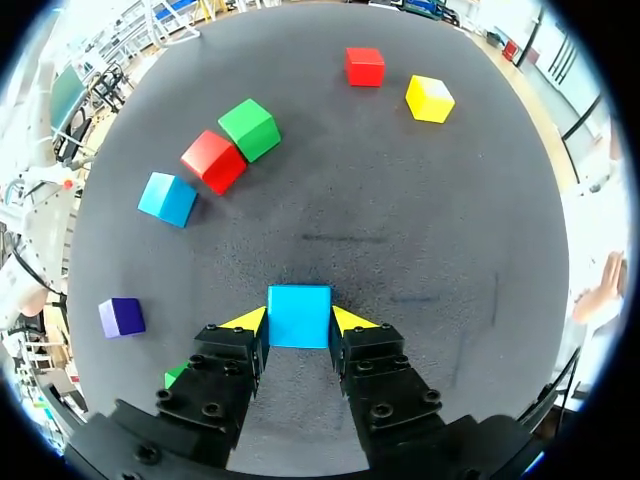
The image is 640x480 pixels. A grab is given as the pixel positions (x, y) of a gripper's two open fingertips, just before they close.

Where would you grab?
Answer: [[410, 80], [439, 137]]

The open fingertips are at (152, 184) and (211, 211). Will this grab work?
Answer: Yes

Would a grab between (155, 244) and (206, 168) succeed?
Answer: No

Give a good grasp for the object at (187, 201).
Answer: [[150, 232], [178, 168]]

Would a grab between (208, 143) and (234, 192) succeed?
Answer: Yes

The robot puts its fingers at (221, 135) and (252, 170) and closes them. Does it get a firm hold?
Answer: Yes

